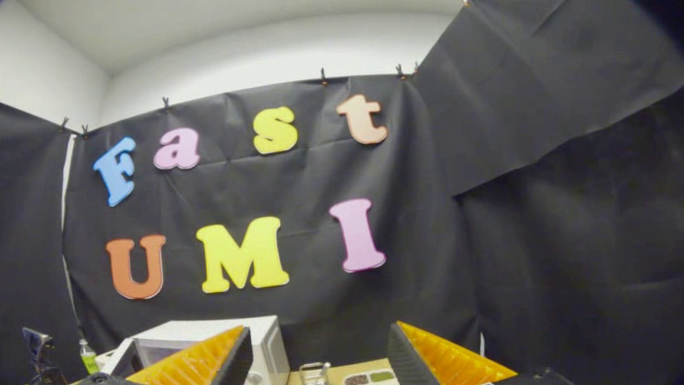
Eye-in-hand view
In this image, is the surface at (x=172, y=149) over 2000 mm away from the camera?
No
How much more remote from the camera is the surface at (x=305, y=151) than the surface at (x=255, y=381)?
640 mm
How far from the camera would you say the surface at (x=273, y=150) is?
1125 mm
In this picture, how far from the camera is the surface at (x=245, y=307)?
899 mm
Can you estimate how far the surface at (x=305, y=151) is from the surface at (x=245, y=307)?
741 mm
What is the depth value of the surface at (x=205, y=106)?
1151 mm
